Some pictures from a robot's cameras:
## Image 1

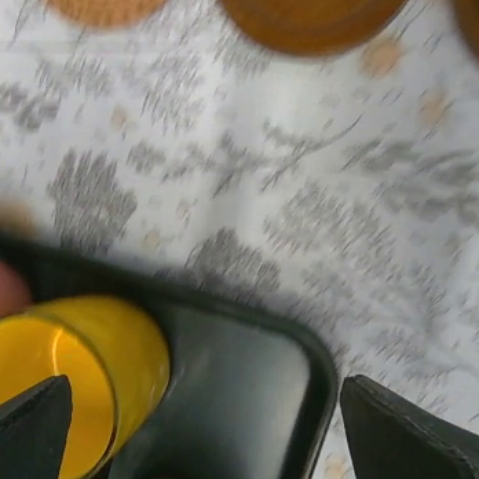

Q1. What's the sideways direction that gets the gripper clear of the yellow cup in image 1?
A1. Right.

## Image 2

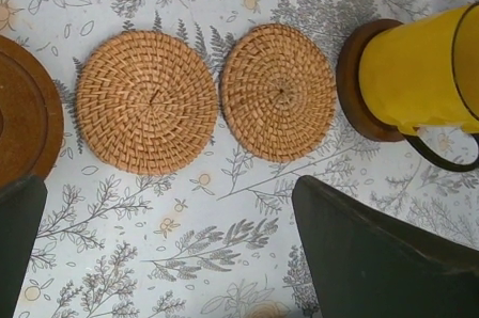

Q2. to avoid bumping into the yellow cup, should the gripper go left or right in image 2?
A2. Left.

